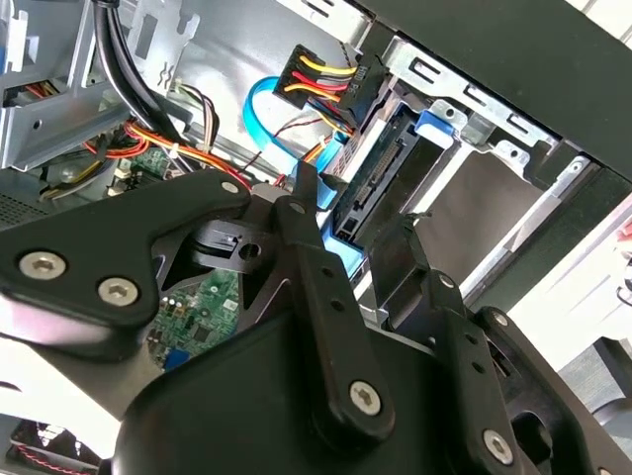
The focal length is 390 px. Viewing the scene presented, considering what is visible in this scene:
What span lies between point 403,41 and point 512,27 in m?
0.038

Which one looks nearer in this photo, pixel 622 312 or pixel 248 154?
pixel 248 154

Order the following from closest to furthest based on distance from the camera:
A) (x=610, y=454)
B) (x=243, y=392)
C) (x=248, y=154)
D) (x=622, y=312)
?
1. (x=243, y=392)
2. (x=610, y=454)
3. (x=248, y=154)
4. (x=622, y=312)

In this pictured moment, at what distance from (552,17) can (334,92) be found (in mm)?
80

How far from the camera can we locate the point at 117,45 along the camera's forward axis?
0.185 m

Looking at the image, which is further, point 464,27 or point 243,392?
point 464,27

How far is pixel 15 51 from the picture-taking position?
15.2cm

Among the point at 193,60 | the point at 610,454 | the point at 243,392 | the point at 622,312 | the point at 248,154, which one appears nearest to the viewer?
the point at 243,392

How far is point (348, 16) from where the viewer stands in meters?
0.141

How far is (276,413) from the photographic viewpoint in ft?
0.205

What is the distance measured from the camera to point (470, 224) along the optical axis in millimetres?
260

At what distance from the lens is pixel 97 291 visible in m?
0.064

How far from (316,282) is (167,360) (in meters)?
0.408

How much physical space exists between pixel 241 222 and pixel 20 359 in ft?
0.187

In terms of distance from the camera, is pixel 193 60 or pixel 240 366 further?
pixel 193 60

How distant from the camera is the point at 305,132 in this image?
33.1 cm

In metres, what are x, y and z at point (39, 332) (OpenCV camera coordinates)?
(-0.043, 0.015, 0.061)

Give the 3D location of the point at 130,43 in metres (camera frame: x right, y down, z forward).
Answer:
(-0.119, -0.124, 0.246)

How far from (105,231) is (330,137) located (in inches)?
7.94

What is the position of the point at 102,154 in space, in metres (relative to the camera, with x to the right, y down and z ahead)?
(-0.157, -0.061, 0.284)

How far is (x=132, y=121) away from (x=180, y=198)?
0.246 meters

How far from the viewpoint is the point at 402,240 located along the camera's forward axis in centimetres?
13.9

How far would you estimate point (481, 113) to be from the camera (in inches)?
6.17
